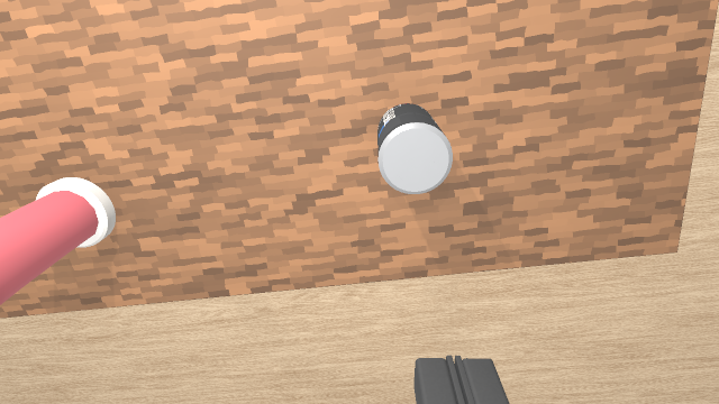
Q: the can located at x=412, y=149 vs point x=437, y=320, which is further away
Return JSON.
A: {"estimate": "point x=437, y=320"}
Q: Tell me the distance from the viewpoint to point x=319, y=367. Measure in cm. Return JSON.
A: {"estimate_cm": 143.3}
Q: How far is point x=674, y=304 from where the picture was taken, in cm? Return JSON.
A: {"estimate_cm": 128.7}
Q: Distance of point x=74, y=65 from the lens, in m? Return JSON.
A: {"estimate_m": 0.460}
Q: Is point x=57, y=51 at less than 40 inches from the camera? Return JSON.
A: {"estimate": true}
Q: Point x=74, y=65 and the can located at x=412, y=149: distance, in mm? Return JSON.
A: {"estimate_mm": 395}
